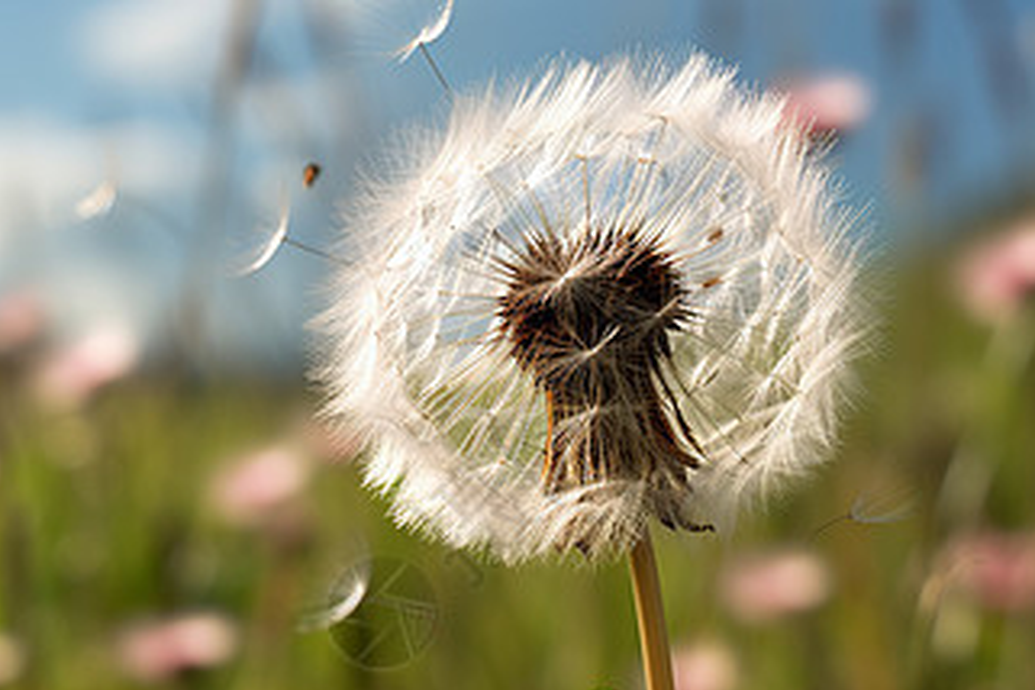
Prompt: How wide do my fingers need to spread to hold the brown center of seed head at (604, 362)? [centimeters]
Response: 1.5

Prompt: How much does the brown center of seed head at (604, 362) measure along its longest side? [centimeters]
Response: 2.7

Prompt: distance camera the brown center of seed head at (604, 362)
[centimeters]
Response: 19.2

